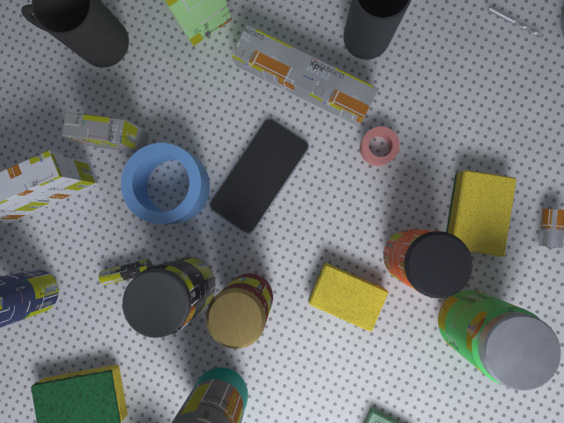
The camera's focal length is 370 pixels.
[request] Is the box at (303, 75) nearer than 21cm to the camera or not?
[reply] no
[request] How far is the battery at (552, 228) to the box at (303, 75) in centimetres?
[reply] It's about 38cm.
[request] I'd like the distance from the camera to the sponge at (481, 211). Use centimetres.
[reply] Its depth is about 48cm.
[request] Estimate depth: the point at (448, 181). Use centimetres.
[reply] Roughly 51cm.
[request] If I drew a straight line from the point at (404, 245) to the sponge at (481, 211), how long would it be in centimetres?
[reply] About 14cm, straight-line.
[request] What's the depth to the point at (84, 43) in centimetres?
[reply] Somewhere near 47cm.
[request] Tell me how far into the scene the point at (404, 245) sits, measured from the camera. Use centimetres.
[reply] Close to 43cm.
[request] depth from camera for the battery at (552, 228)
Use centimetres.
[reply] 48cm.
